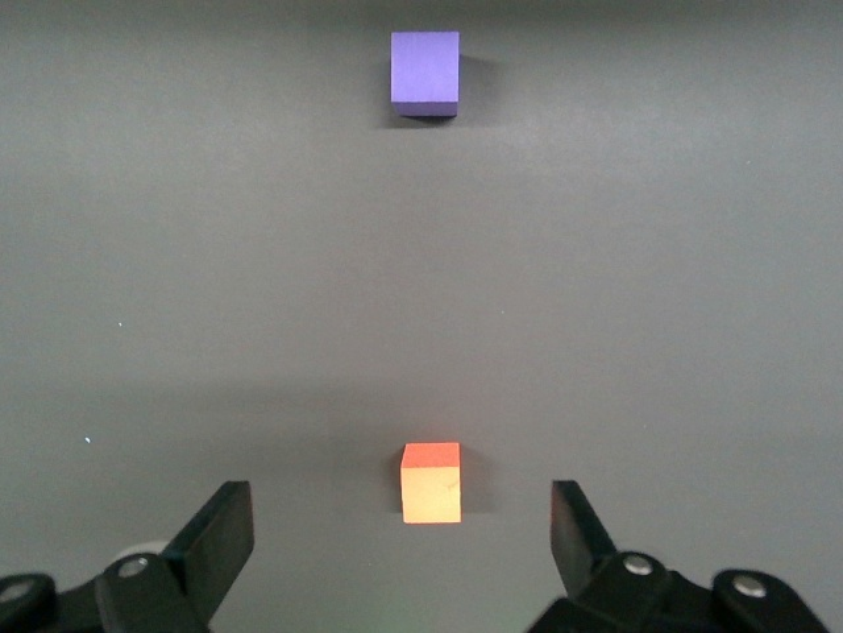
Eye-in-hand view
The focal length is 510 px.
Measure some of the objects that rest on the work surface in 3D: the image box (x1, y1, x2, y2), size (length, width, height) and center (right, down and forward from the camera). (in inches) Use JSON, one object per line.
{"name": "purple cube", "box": [391, 32, 460, 117], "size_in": [2.6, 2.3, 2.3], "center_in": [0.2, -8.8, 19.1]}
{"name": "orange cube", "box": [400, 443, 461, 524], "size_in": [2.8, 2.3, 2.2], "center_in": [0.5, 7.0, 21.8]}

